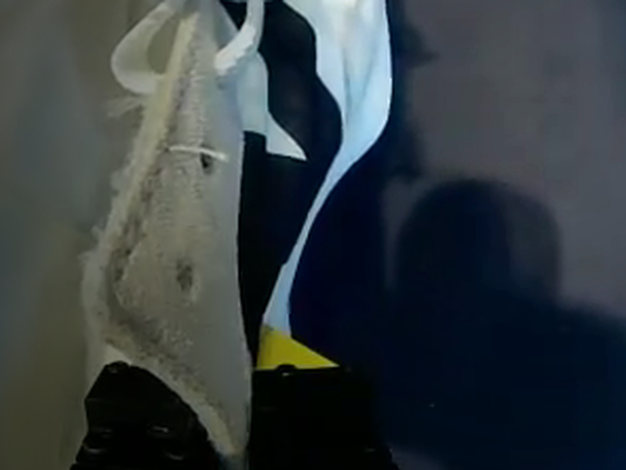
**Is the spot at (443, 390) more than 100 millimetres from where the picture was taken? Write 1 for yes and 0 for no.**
1

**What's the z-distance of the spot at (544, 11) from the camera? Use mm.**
173

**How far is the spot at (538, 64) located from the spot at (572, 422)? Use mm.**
164

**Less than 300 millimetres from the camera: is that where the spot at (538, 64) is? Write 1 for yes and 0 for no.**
1

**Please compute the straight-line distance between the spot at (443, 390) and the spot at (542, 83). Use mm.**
141

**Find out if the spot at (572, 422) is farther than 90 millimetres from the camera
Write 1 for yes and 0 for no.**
1

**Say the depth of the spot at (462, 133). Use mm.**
183

